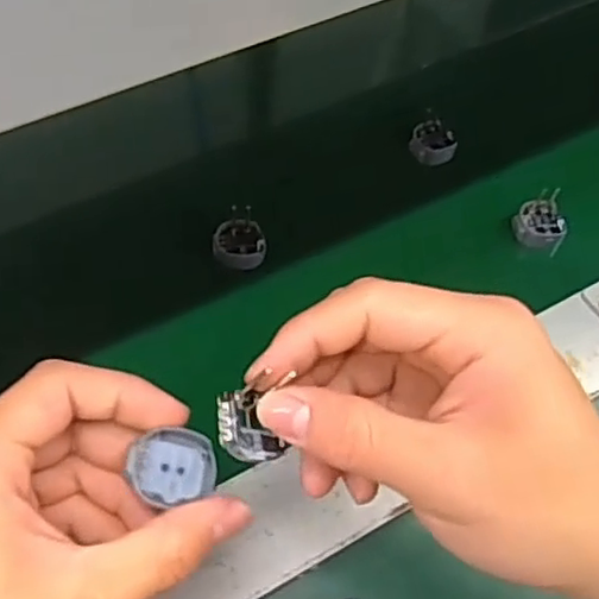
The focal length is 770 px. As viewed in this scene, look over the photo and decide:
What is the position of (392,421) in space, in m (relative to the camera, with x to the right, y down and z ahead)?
(0.027, 0.035, 0.228)

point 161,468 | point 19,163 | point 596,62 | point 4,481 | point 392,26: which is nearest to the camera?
point 4,481

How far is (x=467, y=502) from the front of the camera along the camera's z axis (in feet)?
0.728

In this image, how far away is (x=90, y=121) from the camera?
94.3cm

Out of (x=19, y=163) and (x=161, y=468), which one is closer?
(x=161, y=468)

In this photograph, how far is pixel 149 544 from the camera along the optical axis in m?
0.226

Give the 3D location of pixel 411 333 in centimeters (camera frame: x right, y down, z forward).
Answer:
(3.3, 1.0, 23.2)

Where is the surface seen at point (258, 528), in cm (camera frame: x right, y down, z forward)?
(-1.8, 10.0, 34.6)

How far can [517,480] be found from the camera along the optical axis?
220 mm

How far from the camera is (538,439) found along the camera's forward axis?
0.223 meters

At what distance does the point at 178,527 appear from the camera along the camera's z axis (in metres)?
0.232

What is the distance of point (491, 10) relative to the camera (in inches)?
35.78

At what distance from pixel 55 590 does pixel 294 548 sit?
0.148 m

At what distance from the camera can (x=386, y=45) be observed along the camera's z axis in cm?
126.5

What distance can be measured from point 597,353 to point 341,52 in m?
0.970

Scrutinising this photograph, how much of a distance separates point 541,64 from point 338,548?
56.3cm

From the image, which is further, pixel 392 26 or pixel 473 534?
pixel 392 26

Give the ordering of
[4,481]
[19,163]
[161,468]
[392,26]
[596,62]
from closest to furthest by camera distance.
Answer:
[4,481] < [161,468] < [596,62] < [19,163] < [392,26]

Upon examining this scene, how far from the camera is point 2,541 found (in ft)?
0.680

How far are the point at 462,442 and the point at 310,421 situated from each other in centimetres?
4.3

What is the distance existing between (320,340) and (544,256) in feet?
0.877

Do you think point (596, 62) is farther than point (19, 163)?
No

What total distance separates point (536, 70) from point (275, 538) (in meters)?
0.573
